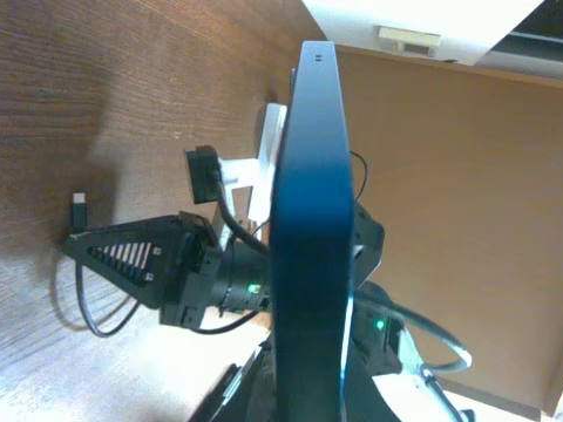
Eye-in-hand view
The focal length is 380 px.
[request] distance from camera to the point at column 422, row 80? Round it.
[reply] About 37 inches.
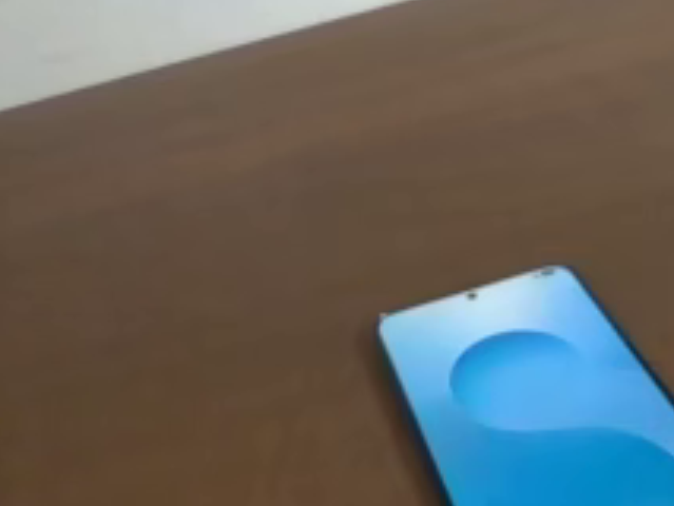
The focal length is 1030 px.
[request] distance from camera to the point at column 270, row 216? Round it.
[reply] About 18 inches.
